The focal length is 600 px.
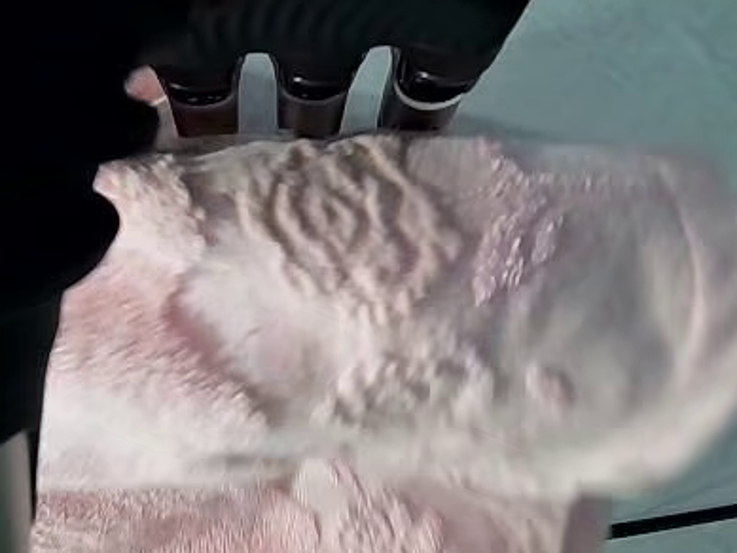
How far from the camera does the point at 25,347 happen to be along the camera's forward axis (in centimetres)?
5.8

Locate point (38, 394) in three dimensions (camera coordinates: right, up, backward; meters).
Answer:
(-0.039, -0.014, -0.064)

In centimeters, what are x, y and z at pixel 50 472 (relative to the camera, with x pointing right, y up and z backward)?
(-9.5, -5.8, -16.1)

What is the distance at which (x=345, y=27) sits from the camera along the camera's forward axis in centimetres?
9.1

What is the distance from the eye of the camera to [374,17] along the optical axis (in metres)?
0.089

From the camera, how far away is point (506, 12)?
3.84 inches

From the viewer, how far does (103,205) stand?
0.067 m

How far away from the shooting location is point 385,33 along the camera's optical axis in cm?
9.4

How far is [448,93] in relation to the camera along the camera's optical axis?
0.433ft

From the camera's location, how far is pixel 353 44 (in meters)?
0.096

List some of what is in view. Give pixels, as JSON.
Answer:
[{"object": "towel", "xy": [431, 317]}]
